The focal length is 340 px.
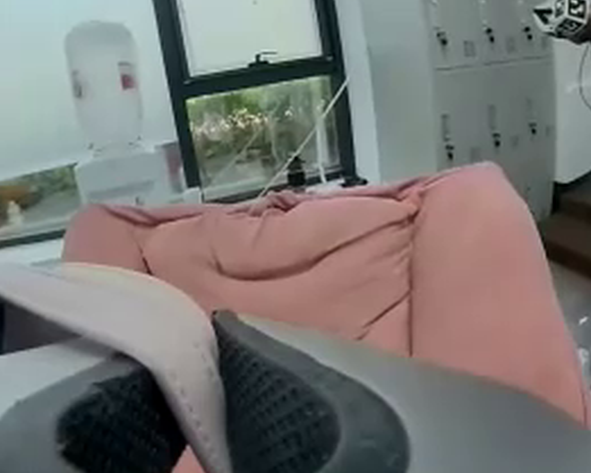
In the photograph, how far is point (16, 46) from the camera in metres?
1.181

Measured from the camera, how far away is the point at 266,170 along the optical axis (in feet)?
6.401

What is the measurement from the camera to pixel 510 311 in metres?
0.362

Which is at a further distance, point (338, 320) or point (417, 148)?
point (417, 148)

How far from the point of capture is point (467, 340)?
15.07 inches

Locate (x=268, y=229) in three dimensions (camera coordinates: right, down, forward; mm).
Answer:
(-35, -8, 463)

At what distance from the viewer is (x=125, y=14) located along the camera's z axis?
1328mm

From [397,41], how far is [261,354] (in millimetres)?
1561

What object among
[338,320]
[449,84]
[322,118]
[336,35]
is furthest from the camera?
[322,118]

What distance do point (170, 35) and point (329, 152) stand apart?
112.3cm

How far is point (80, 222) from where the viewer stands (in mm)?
470

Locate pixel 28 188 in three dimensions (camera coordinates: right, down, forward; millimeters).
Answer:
(-1434, -191, 1511)

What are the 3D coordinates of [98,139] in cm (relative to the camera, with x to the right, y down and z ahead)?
(-70.9, -33.2, 107.7)

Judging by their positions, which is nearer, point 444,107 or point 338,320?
point 338,320

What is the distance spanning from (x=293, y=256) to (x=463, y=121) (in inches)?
49.44

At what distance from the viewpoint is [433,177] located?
18.42 inches

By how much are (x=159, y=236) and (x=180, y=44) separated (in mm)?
1419

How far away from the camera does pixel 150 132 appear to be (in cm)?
160.5

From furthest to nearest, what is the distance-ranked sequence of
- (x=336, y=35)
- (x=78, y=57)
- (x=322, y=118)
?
1. (x=322, y=118)
2. (x=336, y=35)
3. (x=78, y=57)

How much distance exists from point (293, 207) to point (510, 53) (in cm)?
150.6

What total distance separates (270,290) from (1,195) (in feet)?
6.156

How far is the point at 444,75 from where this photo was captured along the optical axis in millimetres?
1263

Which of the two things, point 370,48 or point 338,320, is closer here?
point 338,320
